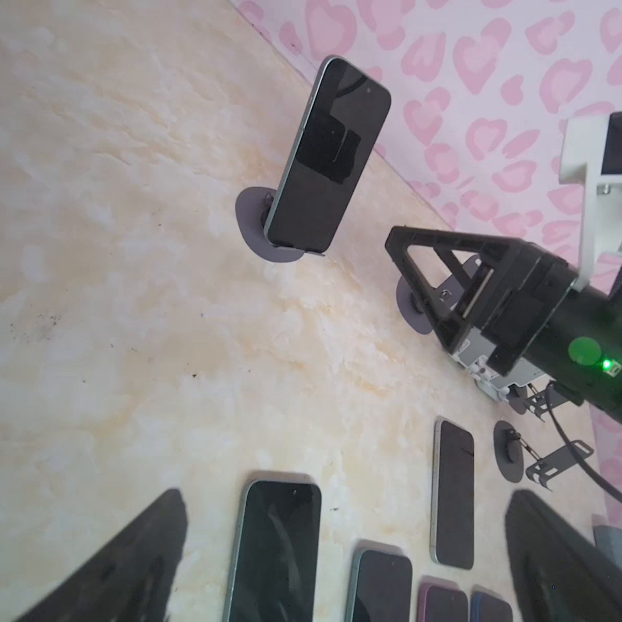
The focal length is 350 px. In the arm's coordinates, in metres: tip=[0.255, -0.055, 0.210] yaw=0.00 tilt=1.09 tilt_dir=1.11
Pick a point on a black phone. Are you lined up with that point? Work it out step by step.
Black phone: pixel (453, 508)
Going straight down, the gripper lands at: (153, 496)
Offset right in the picture ≈ 0.326 m
Offset up in the picture ≈ -0.019 m
Picture right, in the arm's axes = (cos(yaw), sin(yaw)) = (cos(0.00), sin(0.00)) = (1.000, 0.000)
Picture up, in the arm's axes = (-sin(yaw), cos(yaw)) = (0.000, 1.000)
Move = offset right · picture right + offset up · picture up = 0.326 · (1.000, 0.000) + (-0.019) · (0.000, 1.000) = (0.326, -0.019) m
Target = tip + move = (0.255, -0.055) + (0.326, -0.019) = (0.581, -0.074) m
Length of the move = √(0.326² + (-0.019)²) = 0.327 m
Lined up (within 0.02 m)? 0.327 ≥ 0.02, so no
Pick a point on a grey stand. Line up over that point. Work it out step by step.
Grey stand: pixel (256, 197)
Going straight down, the gripper lands at: (153, 496)
Offset right in the picture ≈ 0.041 m
Offset up in the picture ≈ 0.263 m
Picture right, in the arm's axes = (cos(yaw), sin(yaw)) = (cos(0.00), sin(0.00)) = (1.000, 0.000)
Picture up, in the arm's axes = (-sin(yaw), cos(yaw)) = (0.000, 1.000)
Move = offset right · picture right + offset up · picture up = 0.041 · (1.000, 0.000) + 0.263 · (0.000, 1.000) = (0.041, 0.263) m
Target = tip + move = (0.255, -0.055) + (0.041, 0.263) = (0.296, 0.208) m
Length of the move = √(0.041² + 0.263²) = 0.266 m
Lined up before moving (within 0.02 m)? 0.266 ≥ 0.02, so no
